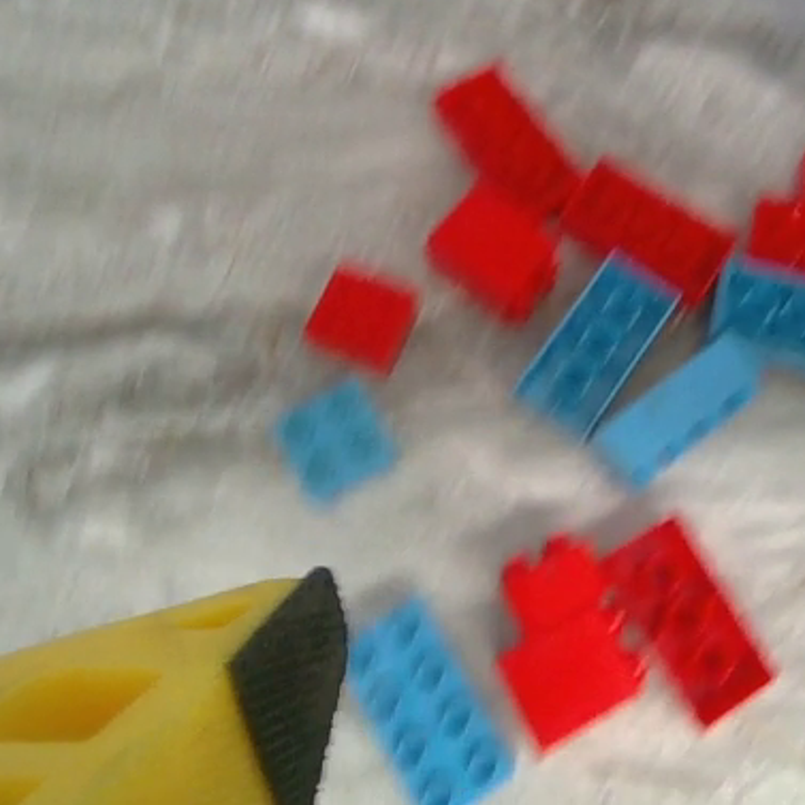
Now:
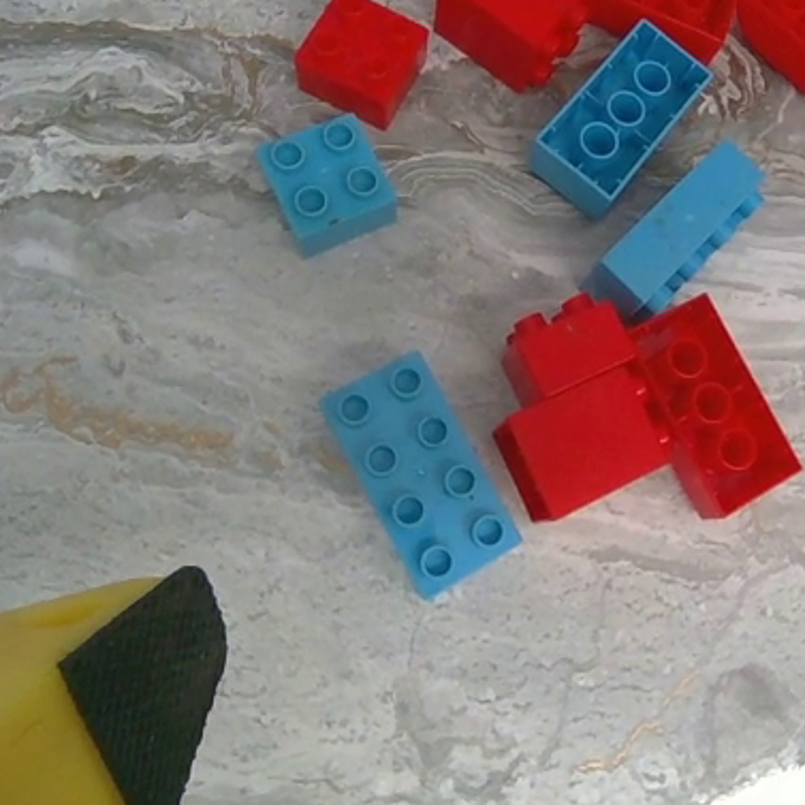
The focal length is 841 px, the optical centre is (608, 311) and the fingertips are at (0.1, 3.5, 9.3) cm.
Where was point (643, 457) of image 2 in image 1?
[619, 686]
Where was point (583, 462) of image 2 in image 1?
[565, 694]
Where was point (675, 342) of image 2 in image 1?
[654, 558]
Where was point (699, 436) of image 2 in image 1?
[680, 649]
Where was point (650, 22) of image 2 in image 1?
[618, 252]
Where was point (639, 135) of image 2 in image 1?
[613, 363]
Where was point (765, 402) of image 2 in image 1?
[742, 614]
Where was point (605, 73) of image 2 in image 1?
[578, 311]
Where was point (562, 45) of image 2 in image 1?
[538, 288]
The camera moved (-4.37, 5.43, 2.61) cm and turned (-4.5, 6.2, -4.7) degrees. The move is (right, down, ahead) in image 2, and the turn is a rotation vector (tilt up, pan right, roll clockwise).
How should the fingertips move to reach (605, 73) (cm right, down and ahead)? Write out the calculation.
In image 1: (578, 311)
Lens distortion: small
With the camera's turn undone = (578, 311) rotated by (4.5, -6.2, 4.7) degrees = (489, 238)
Parallax in y = 238 − 73 = 165 px
Pixels from centre = 238 − 311 = -73 px
Depth = (focal length × move down − pixels from centre × move ahead) / parallax = (841 × 5.43 − (-73) × 2.61) / 165 = (4566.63 − (-190.53)) / 165 = 4757.16 / 165 = 28.8 cm
Right of the camera = (x − centre x) × depth / focal length = (605 − 608) × 28.8 / 841 = -0.1 cm
Down from the camera = (y − centre y) × depth / focal length = (73 − 311) × 28.8 / 841 = -8.2 cm
Offset = (right, down, depth) − fingertips = (-0.1, -8.2, 28.8) − (0.1, 3.5, 9.3) = (-0.2, -11.7, 19.5) cm
Between the fingers? no
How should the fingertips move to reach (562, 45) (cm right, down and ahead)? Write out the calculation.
In image 1: (538, 288)
Lens distortion: small
With the camera's turn undone = (538, 288) rotated by (4.5, -6.2, 4.7) degrees = (449, 211)
Parallax in y = 211 − 45 = 166 px
Pixels from centre = 211 − 311 = -100 px
Depth = (focal length × move down − pixels from centre × move ahead) / parallax = (841 × 5.43 − (-100) × 2.61) / 166 = (4566.63 − (-261)) / 166 = 4827.63 / 166 = 29.1 cm
Right of the camera = (x − centre x) × depth / focal length = (562 − 608) × 29.1 / 841 = -1.6 cm
Down from the camera = (y − centre y) × depth / focal length = (45 − 311) × 29.1 / 841 = -9.2 cm
Offset = (right, down, depth) − fingertips = (-1.6, -9.2, 29.1) − (0.1, 3.5, 9.3) = (-1.7, -12.7, 19.8) cm
Between the fingers? no
